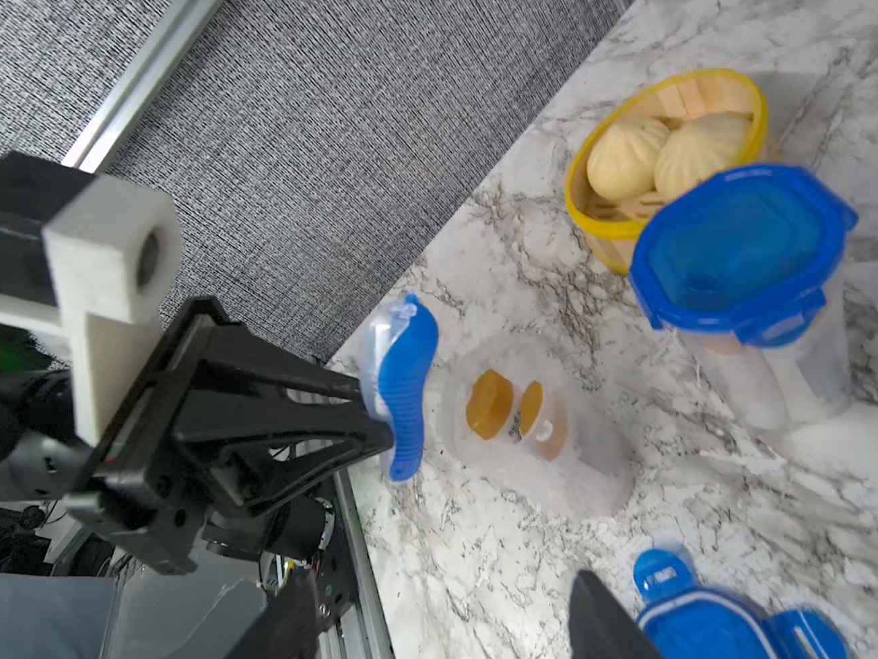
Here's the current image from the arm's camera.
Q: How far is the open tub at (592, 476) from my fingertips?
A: Roughly 0.222 meters.
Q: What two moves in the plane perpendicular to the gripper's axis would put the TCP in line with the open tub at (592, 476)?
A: Right 0.094 meters, down 0.115 meters.
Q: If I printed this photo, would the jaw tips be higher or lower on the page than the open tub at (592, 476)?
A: Lower.
